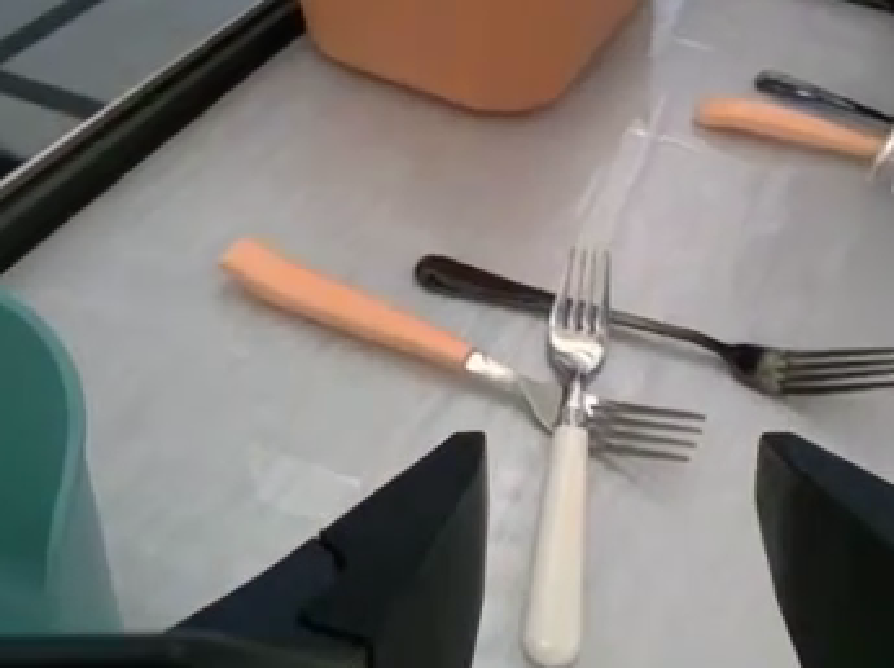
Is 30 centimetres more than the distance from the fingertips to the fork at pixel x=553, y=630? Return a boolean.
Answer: true
